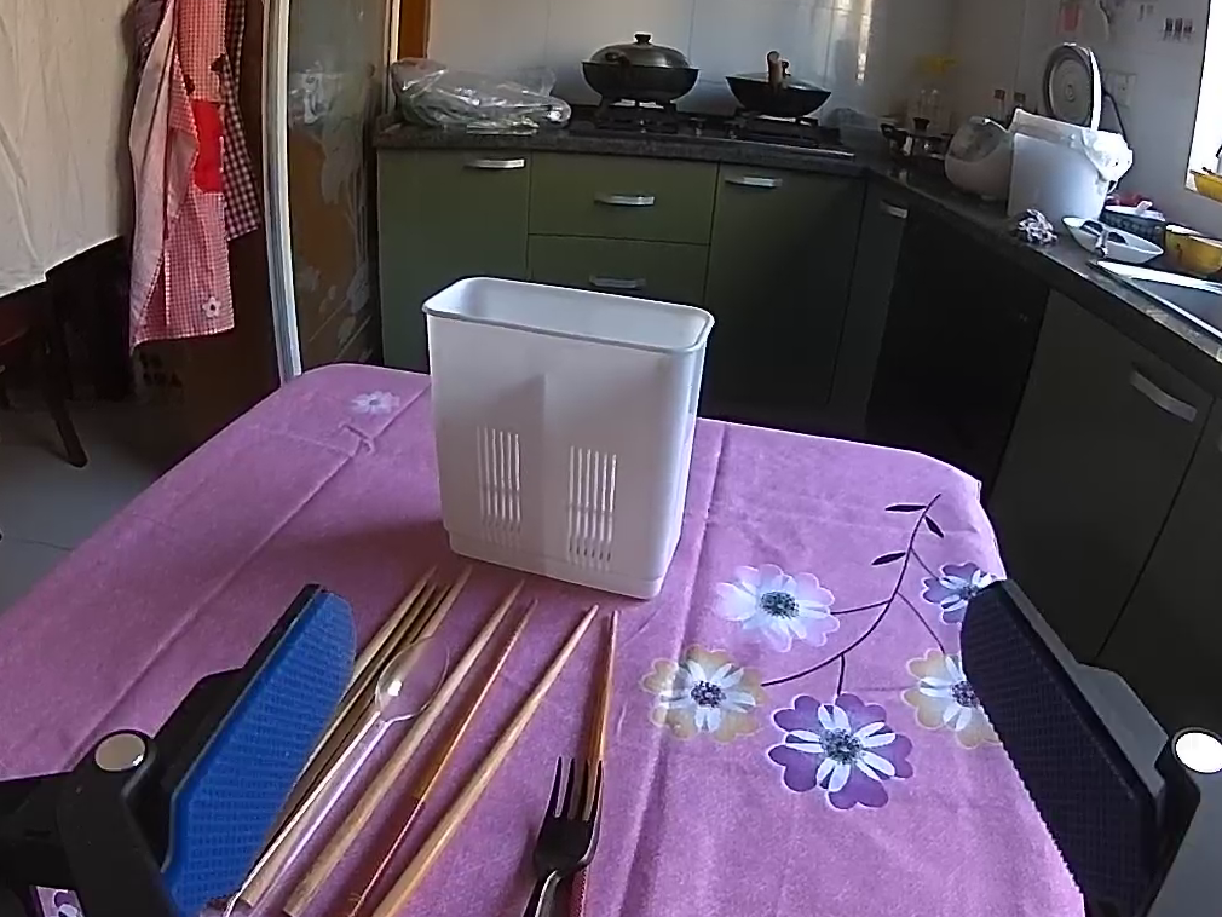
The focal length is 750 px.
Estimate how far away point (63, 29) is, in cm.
83.2
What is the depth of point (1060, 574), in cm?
99.3
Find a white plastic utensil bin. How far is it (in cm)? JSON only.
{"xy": [563, 397], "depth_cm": 37.0}
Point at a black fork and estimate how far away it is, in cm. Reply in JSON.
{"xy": [569, 829], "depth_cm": 27.3}
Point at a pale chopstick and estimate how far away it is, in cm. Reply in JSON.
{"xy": [434, 845], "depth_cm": 25.9}
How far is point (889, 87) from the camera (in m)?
2.279
